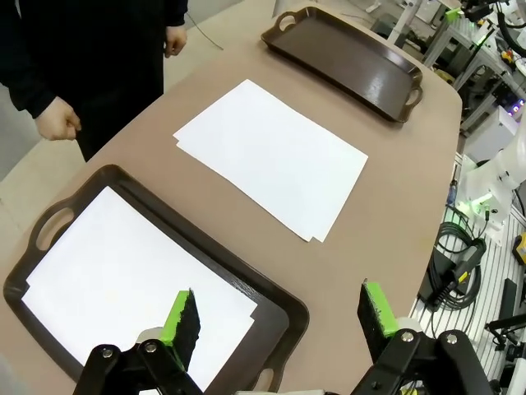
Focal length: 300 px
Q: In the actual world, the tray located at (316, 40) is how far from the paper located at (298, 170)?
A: In the real scene, the tray located at (316, 40) and the paper located at (298, 170) are separated by 414 millimetres, point to point.
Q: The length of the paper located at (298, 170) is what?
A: The true length of the paper located at (298, 170), not its pixel size, is 308 millimetres.
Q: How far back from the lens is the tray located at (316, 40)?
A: In this image, the depth of the tray located at (316, 40) is roughly 679 millimetres.
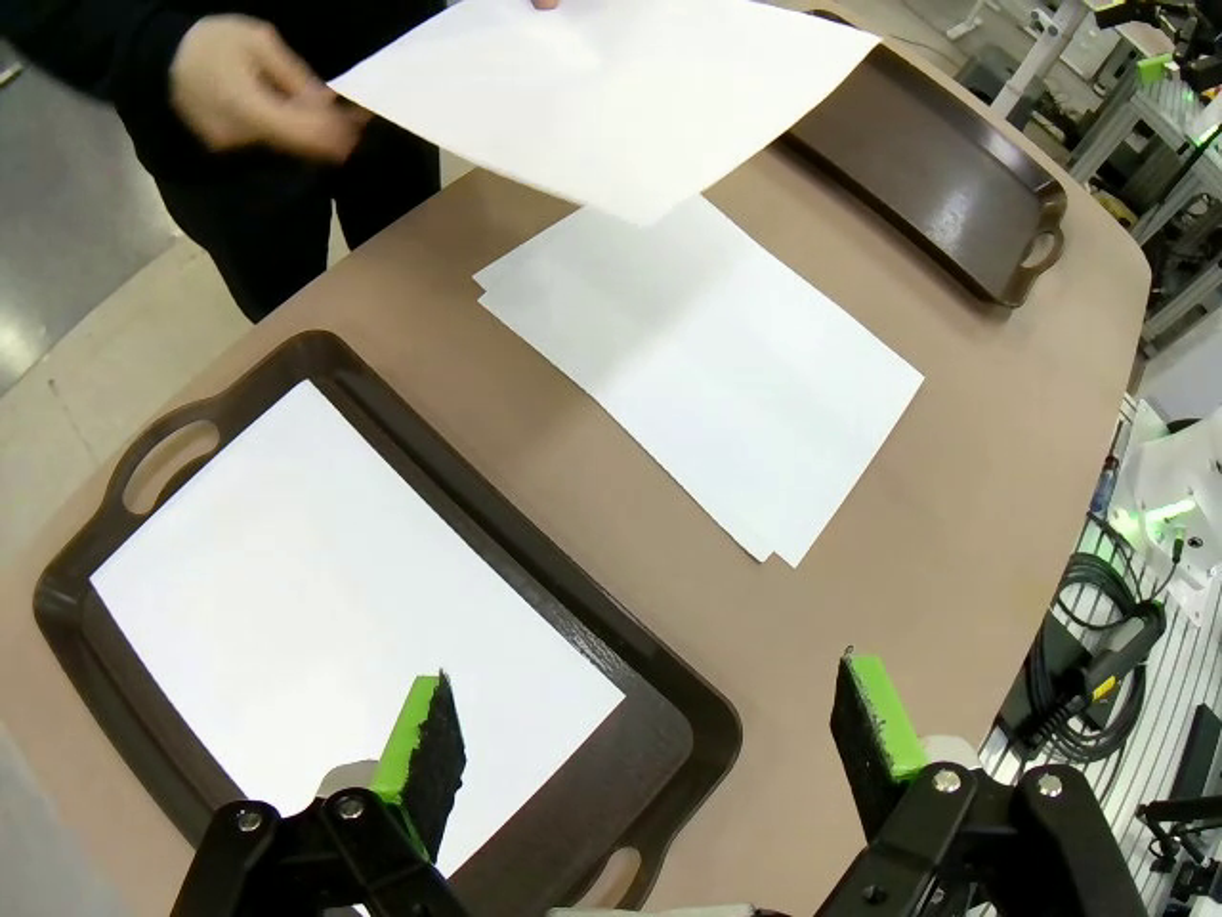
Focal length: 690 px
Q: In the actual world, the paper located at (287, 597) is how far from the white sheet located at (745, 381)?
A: In the real scene, the paper located at (287, 597) and the white sheet located at (745, 381) are separated by 353 millimetres, point to point.
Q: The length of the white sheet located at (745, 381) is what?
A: The true length of the white sheet located at (745, 381), not its pixel size, is 306 millimetres.
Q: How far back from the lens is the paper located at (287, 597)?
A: In this image, the depth of the paper located at (287, 597) is roughly 391 millimetres.
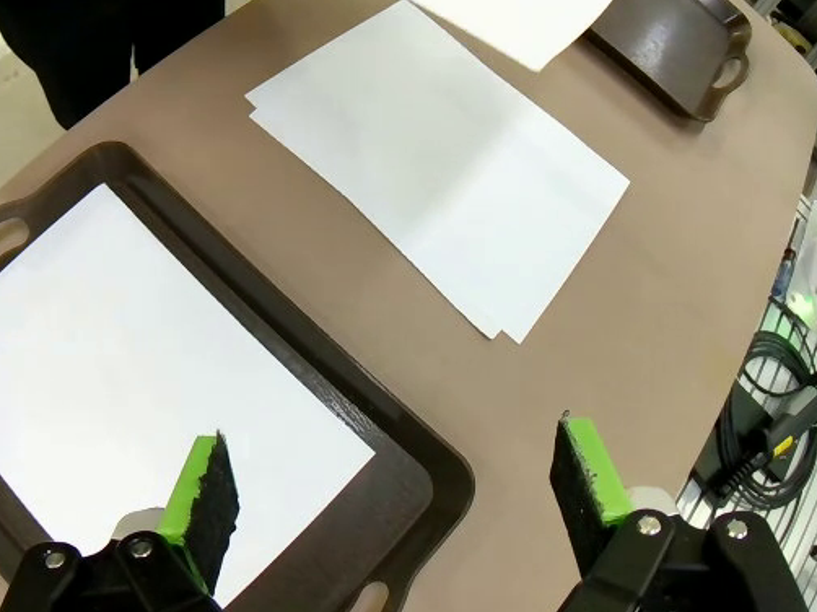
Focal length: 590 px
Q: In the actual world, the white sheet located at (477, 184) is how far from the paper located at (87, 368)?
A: In the real scene, the white sheet located at (477, 184) and the paper located at (87, 368) are separated by 353 millimetres, point to point.
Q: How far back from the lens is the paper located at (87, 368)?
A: In this image, the depth of the paper located at (87, 368) is roughly 391 millimetres.
